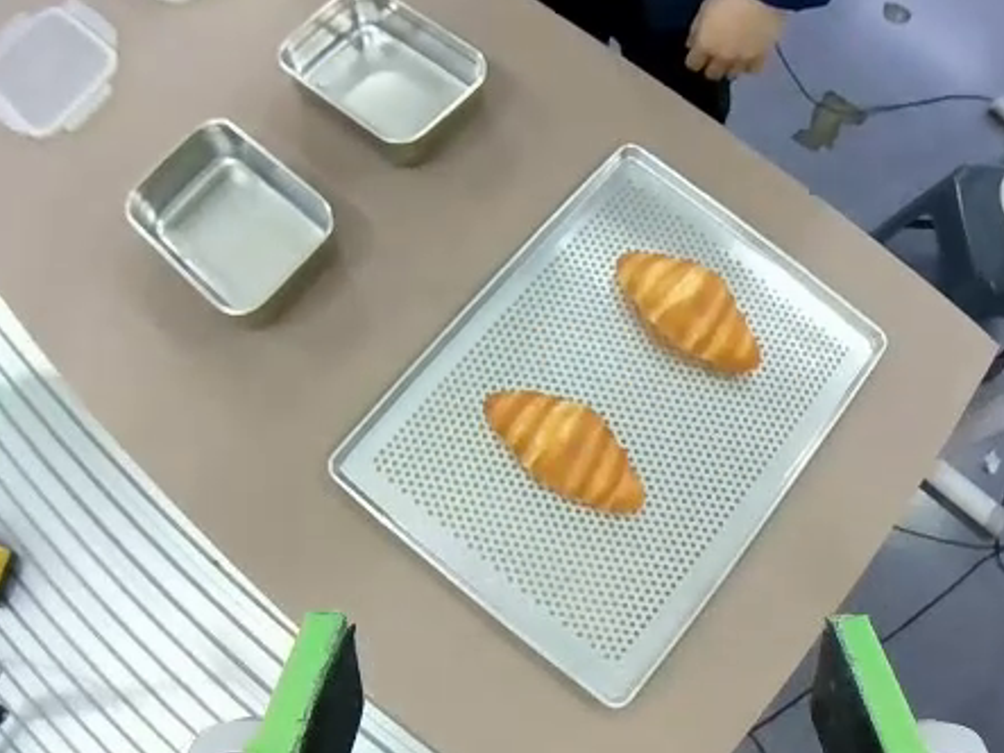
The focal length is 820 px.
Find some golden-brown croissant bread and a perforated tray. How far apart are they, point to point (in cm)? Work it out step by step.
Golden-brown croissant bread: pixel (569, 450), depth ≈ 62.3 cm
Perforated tray: pixel (599, 590), depth ≈ 64.1 cm
Offset in the image plane ≈ 11.6 cm
Depth offset = 64.1 − 62.3 = 1.8 cm
Distance = √(offset in the image plane² + depth offset²) = √(11.6² + 1.8²) = 11.7 cm
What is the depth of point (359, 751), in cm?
71.7
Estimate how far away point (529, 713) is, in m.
0.612
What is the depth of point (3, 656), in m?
0.693
